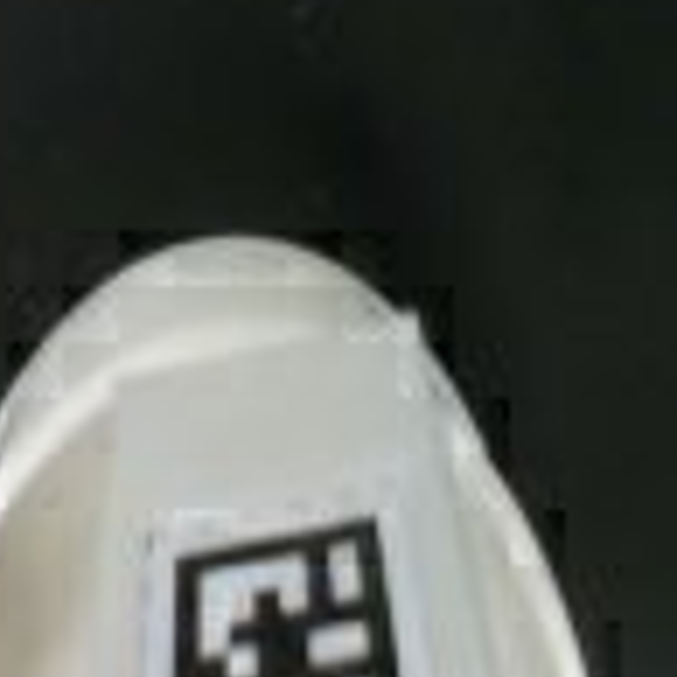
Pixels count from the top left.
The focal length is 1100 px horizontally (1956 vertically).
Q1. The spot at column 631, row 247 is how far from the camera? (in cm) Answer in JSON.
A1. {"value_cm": 17.5}

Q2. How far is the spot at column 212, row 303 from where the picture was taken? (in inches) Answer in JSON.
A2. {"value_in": 5.6}

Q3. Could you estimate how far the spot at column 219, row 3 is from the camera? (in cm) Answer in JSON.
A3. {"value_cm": 16.0}

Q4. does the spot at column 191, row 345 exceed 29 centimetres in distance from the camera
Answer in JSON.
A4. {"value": false}

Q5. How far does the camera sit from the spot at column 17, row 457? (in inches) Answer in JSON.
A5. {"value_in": 5.4}

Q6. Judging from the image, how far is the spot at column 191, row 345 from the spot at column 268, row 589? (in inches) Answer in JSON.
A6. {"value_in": 1.4}

